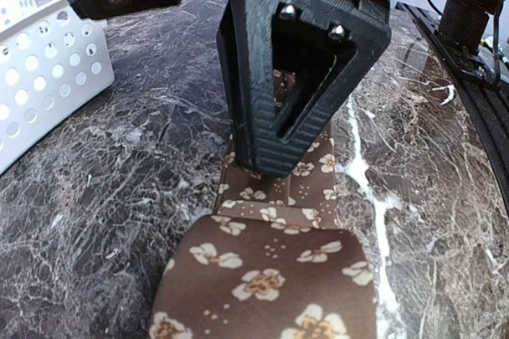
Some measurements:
end effector approach offset of the basket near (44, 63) (cm) = 9
the basket left-right offset from the jaws (cm) = 12 left
jaw alignment to the brown floral cloth near (266, 289) (cm) = 0 right / 4 up
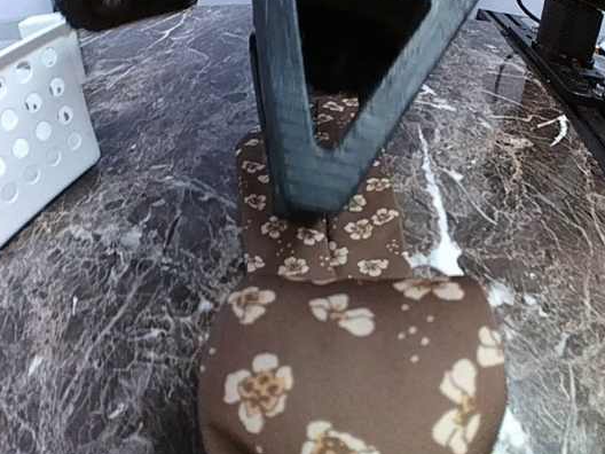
end effector approach offset of the basket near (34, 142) (cm) = 8
the basket left-right offset from the jaws (cm) = 14 left
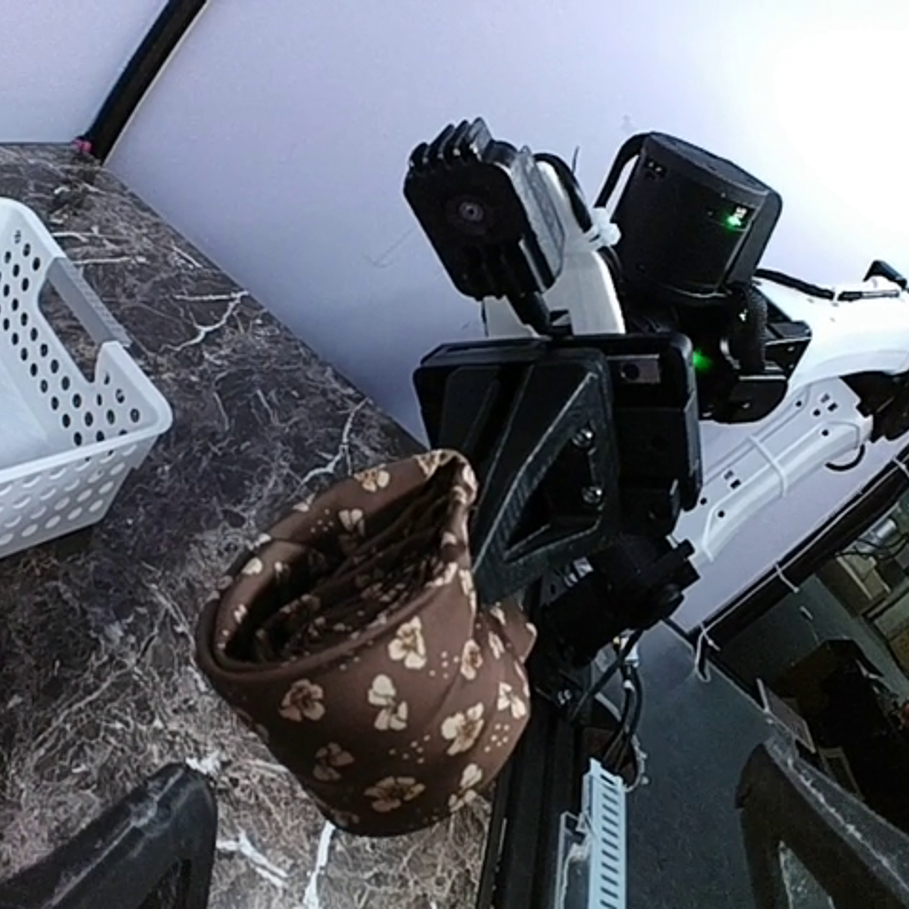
end effector approach offset of the brown floral cloth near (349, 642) (cm) = 3
the basket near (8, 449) left-right offset from the jaws (cm) = 26 left
